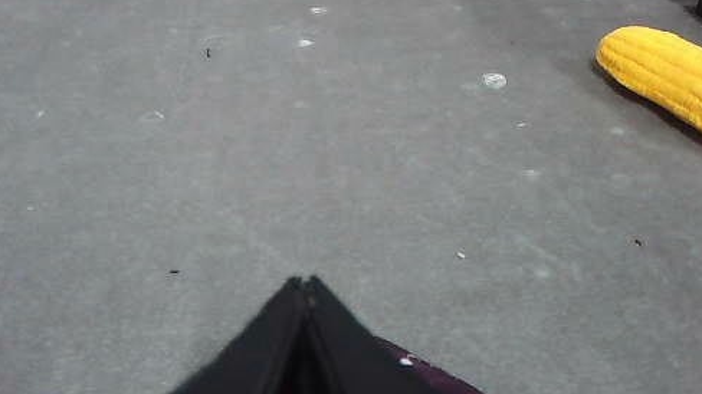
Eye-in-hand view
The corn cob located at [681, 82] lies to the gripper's right.
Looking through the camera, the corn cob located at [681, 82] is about 382 mm away.
